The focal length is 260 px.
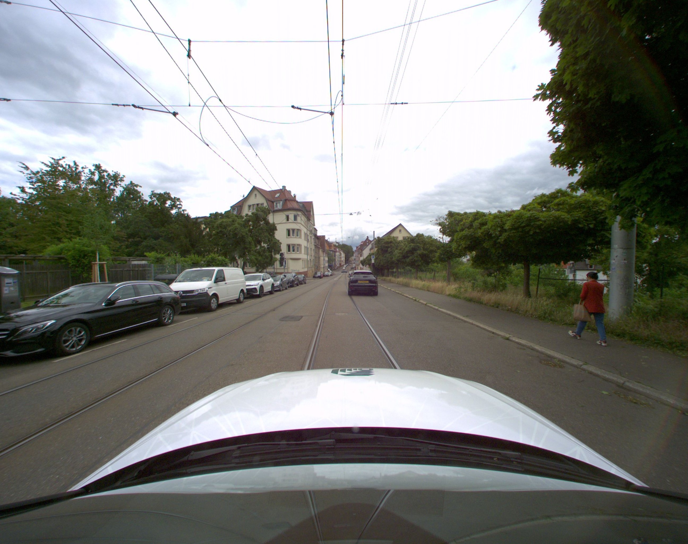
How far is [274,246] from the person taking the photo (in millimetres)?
28718

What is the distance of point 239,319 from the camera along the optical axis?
333 inches

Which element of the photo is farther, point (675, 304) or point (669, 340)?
point (675, 304)

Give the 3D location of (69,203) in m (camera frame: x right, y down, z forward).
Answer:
(-24.78, -5.85, 22.86)

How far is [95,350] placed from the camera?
5542 mm

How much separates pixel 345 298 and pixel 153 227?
43949 millimetres

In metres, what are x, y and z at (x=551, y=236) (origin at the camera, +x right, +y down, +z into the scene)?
(6.37, -1.05, 8.11)

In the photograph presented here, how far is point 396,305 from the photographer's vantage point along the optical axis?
478 inches

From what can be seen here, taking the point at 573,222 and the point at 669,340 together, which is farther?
the point at 573,222

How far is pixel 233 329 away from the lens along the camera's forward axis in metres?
6.97

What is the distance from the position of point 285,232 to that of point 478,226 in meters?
49.8

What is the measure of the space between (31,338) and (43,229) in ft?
100

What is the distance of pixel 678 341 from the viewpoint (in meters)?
4.94

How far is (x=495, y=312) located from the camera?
31.3 ft

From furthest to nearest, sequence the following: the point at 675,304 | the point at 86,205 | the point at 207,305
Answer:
the point at 86,205, the point at 207,305, the point at 675,304

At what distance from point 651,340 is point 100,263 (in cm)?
2230

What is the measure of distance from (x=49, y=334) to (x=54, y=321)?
9.8 inches

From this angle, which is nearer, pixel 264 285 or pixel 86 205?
pixel 264 285

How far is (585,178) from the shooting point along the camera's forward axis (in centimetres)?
419

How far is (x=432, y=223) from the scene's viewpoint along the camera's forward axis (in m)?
18.8

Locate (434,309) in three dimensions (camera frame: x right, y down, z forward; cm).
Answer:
(376, 170, 1126)

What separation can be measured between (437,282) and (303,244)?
44.6m

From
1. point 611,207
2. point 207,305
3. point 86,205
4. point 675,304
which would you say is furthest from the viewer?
point 86,205
